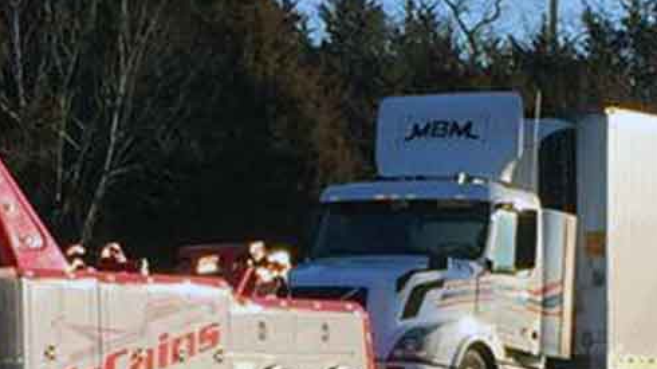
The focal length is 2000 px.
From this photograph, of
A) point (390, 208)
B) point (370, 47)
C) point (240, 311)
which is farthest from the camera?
point (370, 47)

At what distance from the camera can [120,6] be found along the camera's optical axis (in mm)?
30393

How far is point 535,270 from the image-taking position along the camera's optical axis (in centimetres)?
2224

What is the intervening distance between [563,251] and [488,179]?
3.97ft

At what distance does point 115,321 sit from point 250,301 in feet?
6.42

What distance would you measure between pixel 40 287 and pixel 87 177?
1360cm

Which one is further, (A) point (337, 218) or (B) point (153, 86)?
(B) point (153, 86)

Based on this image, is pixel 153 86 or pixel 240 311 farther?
pixel 153 86

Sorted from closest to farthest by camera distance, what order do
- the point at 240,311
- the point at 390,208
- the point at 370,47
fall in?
the point at 240,311 < the point at 390,208 < the point at 370,47

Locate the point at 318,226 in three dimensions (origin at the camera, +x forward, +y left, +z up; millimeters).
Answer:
(22562, 114, -468)

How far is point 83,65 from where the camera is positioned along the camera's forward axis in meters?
30.2

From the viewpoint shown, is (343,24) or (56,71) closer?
(56,71)

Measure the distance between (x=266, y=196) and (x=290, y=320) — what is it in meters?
14.1

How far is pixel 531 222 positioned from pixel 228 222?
11.2 meters

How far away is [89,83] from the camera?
30.2 m

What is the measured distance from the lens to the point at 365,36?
42571mm

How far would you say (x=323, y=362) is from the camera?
764 inches

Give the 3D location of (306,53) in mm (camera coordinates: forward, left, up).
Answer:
(37360, 414, 2449)

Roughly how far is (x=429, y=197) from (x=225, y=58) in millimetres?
11489

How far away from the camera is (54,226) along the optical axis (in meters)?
28.9

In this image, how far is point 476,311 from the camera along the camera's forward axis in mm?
21304

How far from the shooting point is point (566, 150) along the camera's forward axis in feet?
76.3

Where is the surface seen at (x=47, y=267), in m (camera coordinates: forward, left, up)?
(16.82, 2.37, -0.70)
